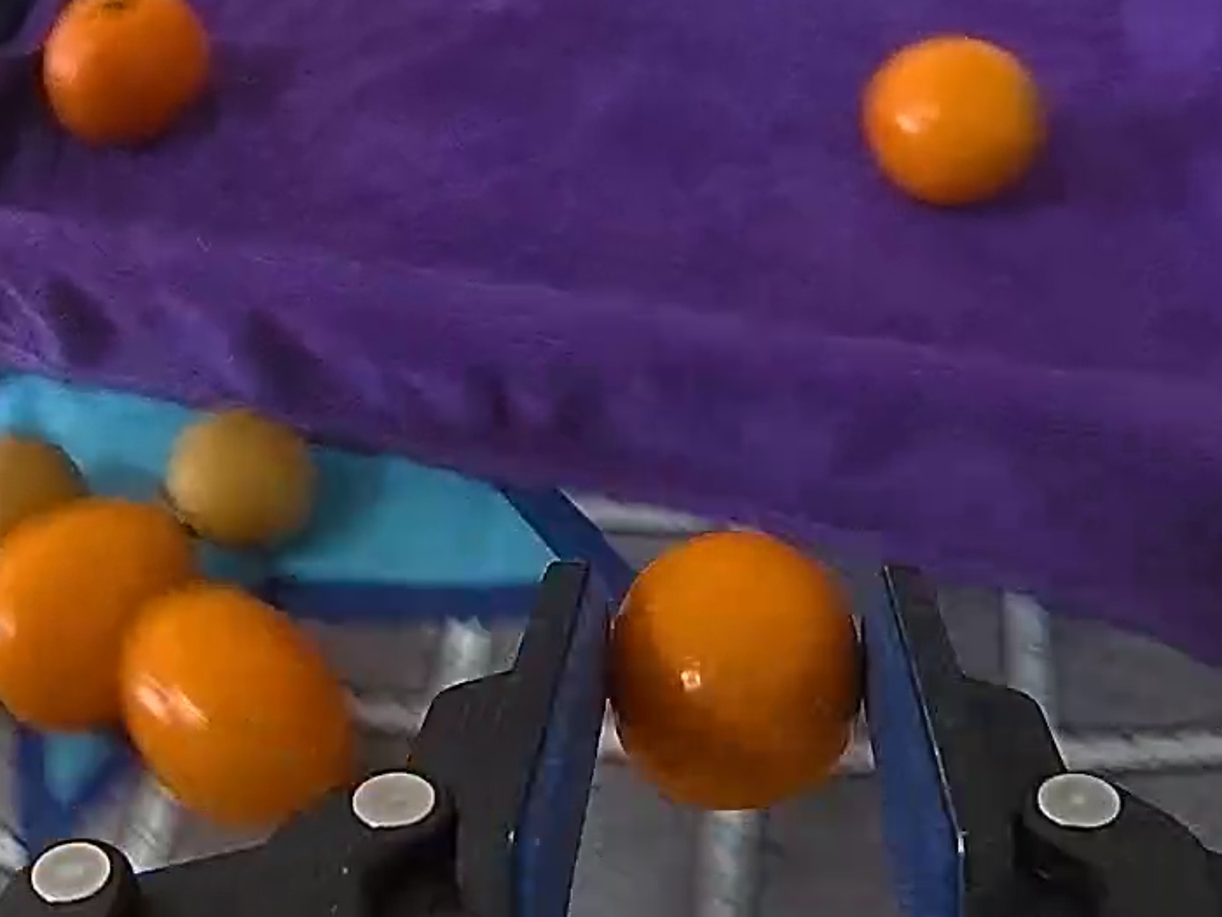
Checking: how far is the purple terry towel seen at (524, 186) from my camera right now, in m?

0.22 metres from the camera.

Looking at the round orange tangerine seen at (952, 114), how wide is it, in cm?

4 centimetres, roughly.

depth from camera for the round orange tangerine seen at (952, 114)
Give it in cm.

20 centimetres, roughly.

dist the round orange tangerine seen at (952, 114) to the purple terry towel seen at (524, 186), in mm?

Estimated: 87 millimetres.

